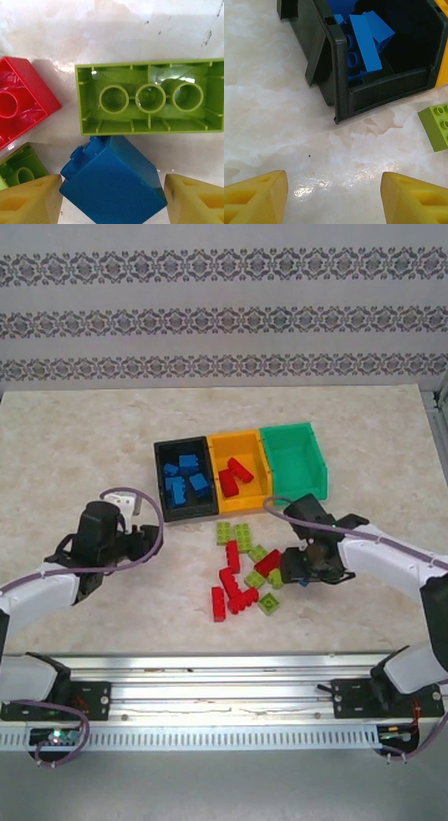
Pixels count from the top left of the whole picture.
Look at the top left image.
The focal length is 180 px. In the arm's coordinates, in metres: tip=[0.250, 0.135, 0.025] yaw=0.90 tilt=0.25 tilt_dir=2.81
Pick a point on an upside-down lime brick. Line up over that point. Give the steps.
Upside-down lime brick: at (152, 98)
Where the gripper would land: (113, 183)
Error right in the image ≈ 0.019 m
Error up in the image ≈ 0.042 m
Image right, in the arm's axes = (cos(yaw), sin(yaw)) = (cos(0.90), sin(0.90)) = (0.622, 0.783)
Image up, in the arm's axes = (-sin(yaw), cos(yaw)) = (-0.783, 0.622)
Move = error right × image right + error up × image up = 0.019 × (0.622, 0.783) + 0.042 × (-0.783, 0.622) = (-0.021, 0.041) m
Target = tip + move = (0.250, 0.135) + (-0.021, 0.041) = (0.229, 0.176) m
Length of the move = √((-0.021)² + 0.041²) = 0.046 m
Lined up to begin with (within 0.02 m)? 0.046 ≥ 0.02, so no
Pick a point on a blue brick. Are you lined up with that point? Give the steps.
Blue brick: at (112, 180)
Where the gripper would land: (113, 183)
Error right in the image ≈ 0.000 m
Error up in the image ≈ 0.009 m
Image right, in the arm's axes = (cos(yaw), sin(yaw)) = (cos(0.90), sin(0.90)) = (0.622, 0.783)
Image up, in the arm's axes = (-sin(yaw), cos(yaw)) = (-0.783, 0.622)
Move = error right × image right + error up × image up = 0.000 × (0.622, 0.783) + 0.009 × (-0.783, 0.622) = (-0.007, 0.006) m
Target = tip + move = (0.250, 0.135) + (-0.007, 0.006) = (0.243, 0.141) m
Length of the move = √((-0.007)² + 0.006²) = 0.009 m
Lined up (within 0.02 m)? 0.009 < 0.02, so yes
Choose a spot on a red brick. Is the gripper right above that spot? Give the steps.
Red brick: at (1, 112)
Where the gripper would land: (113, 183)
Error right in the image ≈ -0.053 m
Error up in the image ≈ 0.037 m
Image right, in the arm's axes = (cos(yaw), sin(yaw)) = (cos(0.90), sin(0.90)) = (0.622, 0.783)
Image up, in the arm's axes = (-sin(yaw), cos(yaw)) = (-0.783, 0.622)
Move = error right × image right + error up × image up = -0.053 × (0.622, 0.783) + 0.037 × (-0.783, 0.622) = (-0.062, -0.018) m
Target = tip + move = (0.250, 0.135) + (-0.062, -0.018) = (0.188, 0.117) m
Length of the move = √((-0.062)² + (-0.018)²) = 0.065 m
Lined up (within 0.02 m)? 0.065 ≥ 0.02, so no
